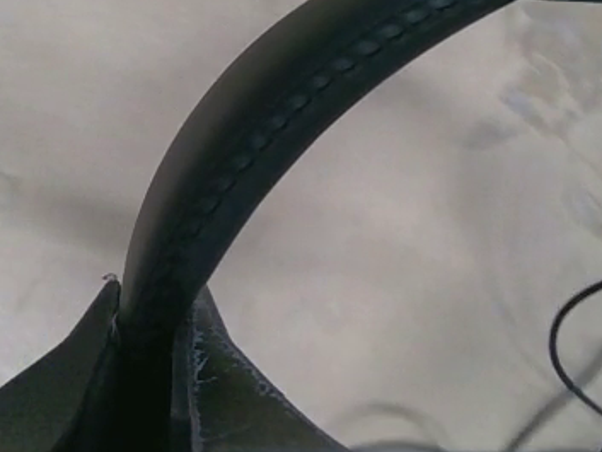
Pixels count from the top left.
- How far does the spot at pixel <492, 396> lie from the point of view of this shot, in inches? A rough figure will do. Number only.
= 15
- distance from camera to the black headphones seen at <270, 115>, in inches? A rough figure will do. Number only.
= 4
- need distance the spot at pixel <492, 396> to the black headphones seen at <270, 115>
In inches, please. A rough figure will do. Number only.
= 12
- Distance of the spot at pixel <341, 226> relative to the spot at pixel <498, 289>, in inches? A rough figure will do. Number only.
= 4
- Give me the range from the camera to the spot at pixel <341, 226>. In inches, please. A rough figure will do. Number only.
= 12
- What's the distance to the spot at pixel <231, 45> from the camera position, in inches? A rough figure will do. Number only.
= 11
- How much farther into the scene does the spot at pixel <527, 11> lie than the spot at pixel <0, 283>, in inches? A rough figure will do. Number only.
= 4
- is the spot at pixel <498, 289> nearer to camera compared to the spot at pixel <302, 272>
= No.
